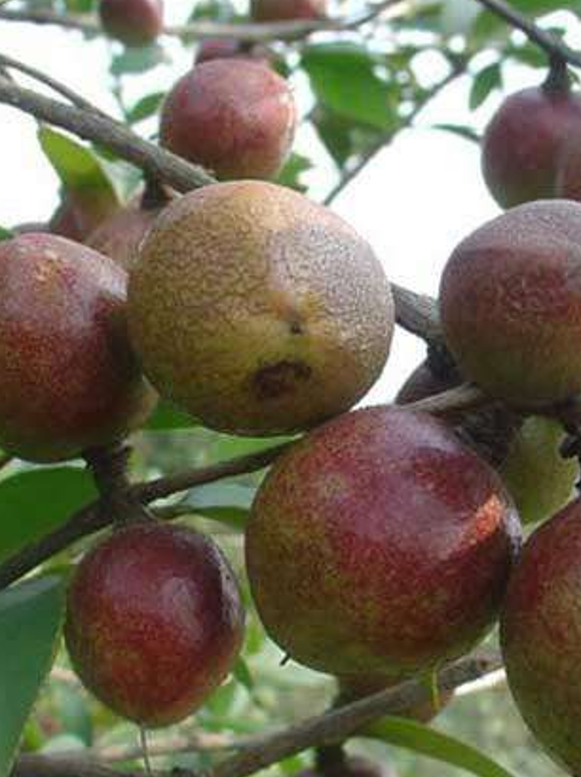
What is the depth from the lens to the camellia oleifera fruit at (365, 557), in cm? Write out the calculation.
Opposite edges: (244, 540), (519, 540)
Physical span across the line of sight: about 3.5 cm
Span in the image = 519 - 244 = 275 px
Focal length: about 1770 px
Distance from the camera = focal length * physical span / span in the image = 1770 * 3.5 / 275 = 22.5 cm
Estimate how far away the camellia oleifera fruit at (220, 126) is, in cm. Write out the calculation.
Opposite edges: (160, 118), (297, 118)
Physical span across the line of sight: about 2.7 cm
Span in the image = 297 - 160 = 137 px
Distance from the camera = focal length * physical span / span in the image = 1770 * 2.7 / 137 = 34.9 cm
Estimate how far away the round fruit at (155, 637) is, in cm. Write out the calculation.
Opposite edges: (151, 519), (151, 729)
Physical span across the line of sight: about 3.0 cm
Span in the image = 729 - 519 = 210 px
Distance from the camera = focal length * physical span / span in the image = 1770 * 3.0 / 210 = 25.3 cm
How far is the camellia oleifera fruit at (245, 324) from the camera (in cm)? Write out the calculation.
Opposite edges: (127, 308), (394, 308)
Physical span across the line of sight: about 3.6 cm
Span in the image = 394 - 127 = 267 px
Distance from the camera = focal length * physical span / span in the image = 1770 * 3.6 / 267 = 23.9 cm
